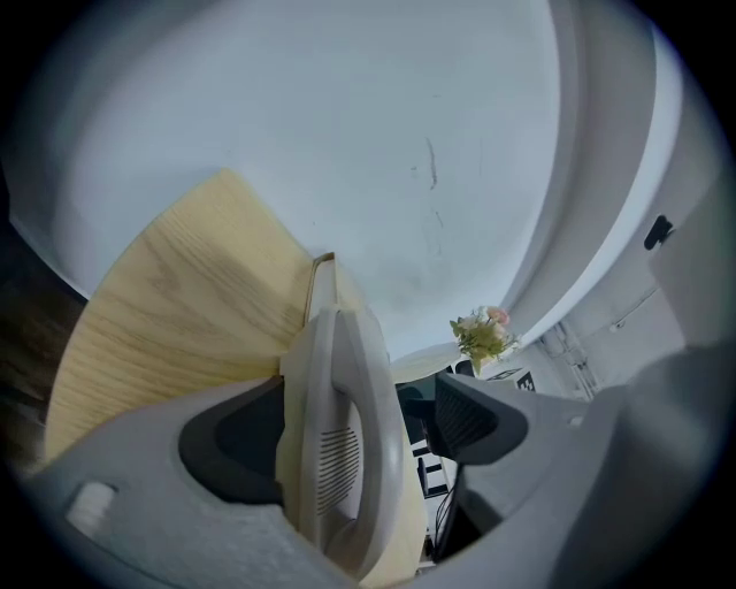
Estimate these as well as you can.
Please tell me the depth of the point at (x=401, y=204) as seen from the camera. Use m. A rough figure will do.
Maybe 0.28 m.
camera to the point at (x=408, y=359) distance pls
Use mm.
Roughly 458 mm from the viewpoint.
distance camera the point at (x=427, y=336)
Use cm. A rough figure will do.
It's roughly 80 cm from the lens.
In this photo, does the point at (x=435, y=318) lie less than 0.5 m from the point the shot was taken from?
No
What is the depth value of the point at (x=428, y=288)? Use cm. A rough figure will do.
Approximately 49 cm.
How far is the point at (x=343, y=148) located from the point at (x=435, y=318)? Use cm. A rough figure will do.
~63 cm
